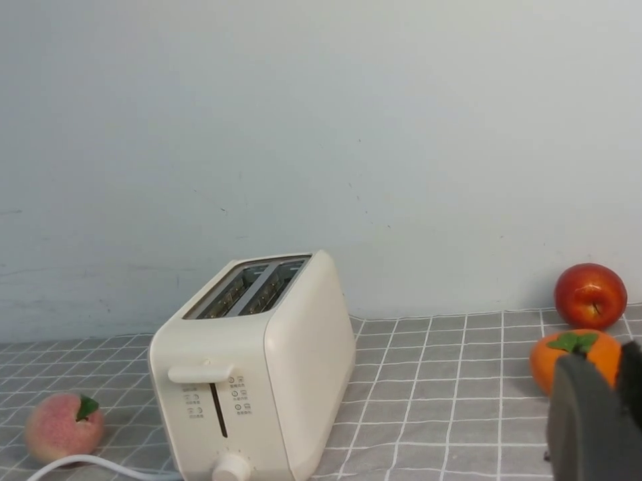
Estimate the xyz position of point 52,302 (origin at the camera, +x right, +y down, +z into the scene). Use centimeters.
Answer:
(-44.7, 10.4, 105.1)

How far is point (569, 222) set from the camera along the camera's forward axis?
0.754m

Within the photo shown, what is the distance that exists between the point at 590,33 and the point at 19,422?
84.2 cm

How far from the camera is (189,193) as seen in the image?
89.5cm

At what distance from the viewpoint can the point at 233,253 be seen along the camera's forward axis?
914 millimetres

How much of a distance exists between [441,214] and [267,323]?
34.9 centimetres

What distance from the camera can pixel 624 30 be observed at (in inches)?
26.04

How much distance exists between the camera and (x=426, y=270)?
83.5cm

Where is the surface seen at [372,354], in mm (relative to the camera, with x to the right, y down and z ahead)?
(68, 152, 800)

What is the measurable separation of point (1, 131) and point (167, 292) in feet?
1.119

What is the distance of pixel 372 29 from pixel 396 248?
0.287m

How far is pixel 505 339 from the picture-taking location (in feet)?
2.474

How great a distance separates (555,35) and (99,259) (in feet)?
2.418

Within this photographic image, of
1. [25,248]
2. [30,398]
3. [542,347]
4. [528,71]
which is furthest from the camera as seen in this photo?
[25,248]

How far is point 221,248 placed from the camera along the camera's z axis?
916 millimetres

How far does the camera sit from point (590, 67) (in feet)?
2.244

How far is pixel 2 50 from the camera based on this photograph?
0.897m

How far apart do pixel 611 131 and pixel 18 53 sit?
2.625 feet

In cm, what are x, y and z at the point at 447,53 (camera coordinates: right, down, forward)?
(15.1, -22.3, 72.1)

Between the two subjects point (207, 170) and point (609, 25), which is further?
point (207, 170)

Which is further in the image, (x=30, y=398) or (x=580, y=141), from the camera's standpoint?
(x=30, y=398)

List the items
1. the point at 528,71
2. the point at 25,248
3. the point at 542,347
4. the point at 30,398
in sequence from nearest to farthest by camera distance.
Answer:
the point at 542,347 < the point at 528,71 < the point at 30,398 < the point at 25,248
